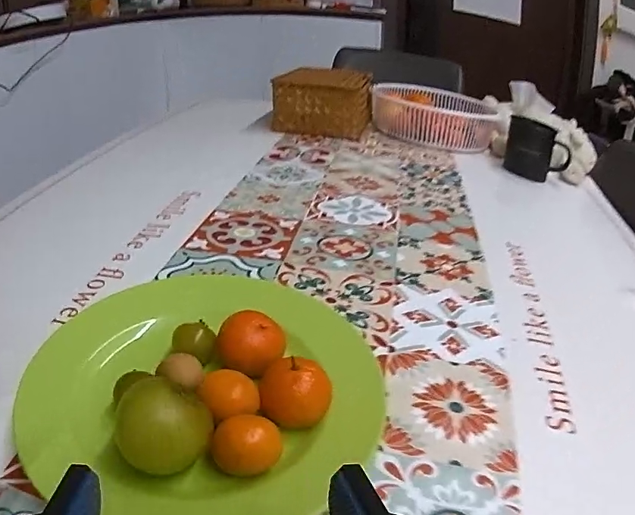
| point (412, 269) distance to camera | 43 centimeters |
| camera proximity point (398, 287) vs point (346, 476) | point (346, 476) |
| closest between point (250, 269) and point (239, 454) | point (239, 454) |
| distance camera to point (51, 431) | 21 centimeters |
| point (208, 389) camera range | 23 centimeters |
